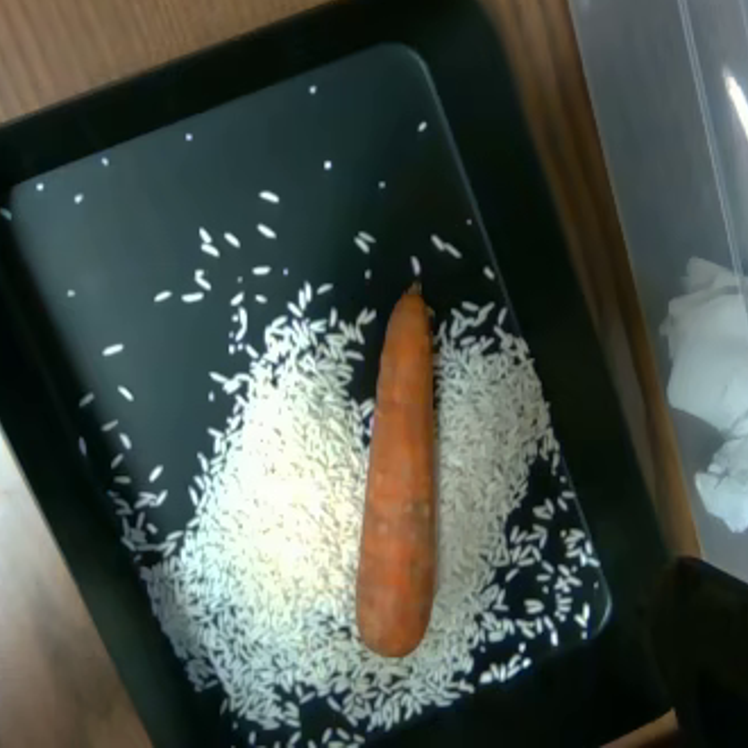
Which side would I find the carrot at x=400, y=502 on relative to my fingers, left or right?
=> right
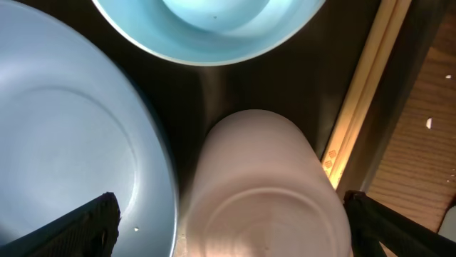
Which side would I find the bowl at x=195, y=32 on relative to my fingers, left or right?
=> left
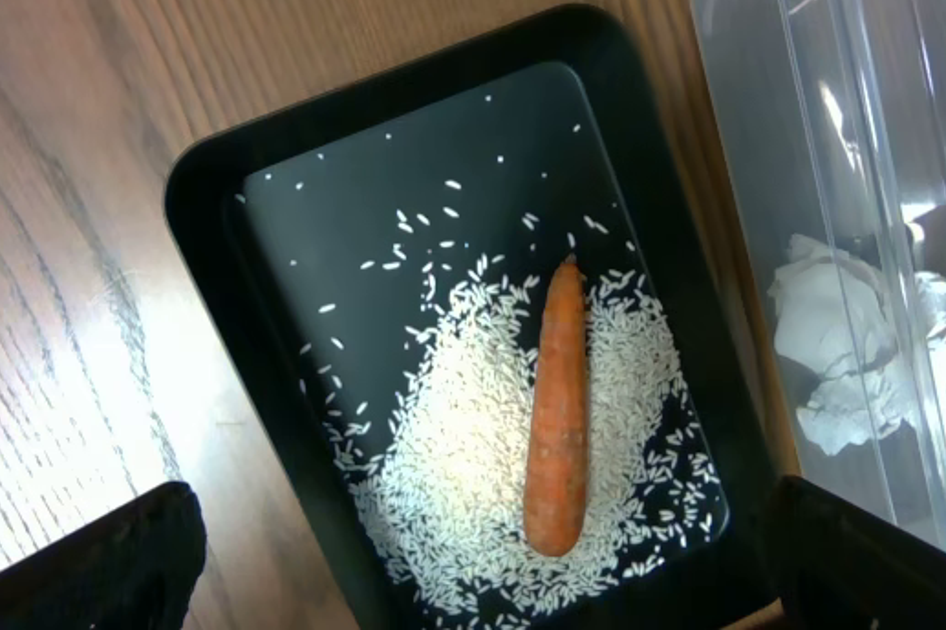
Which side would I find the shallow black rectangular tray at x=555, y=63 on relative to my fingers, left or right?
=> right
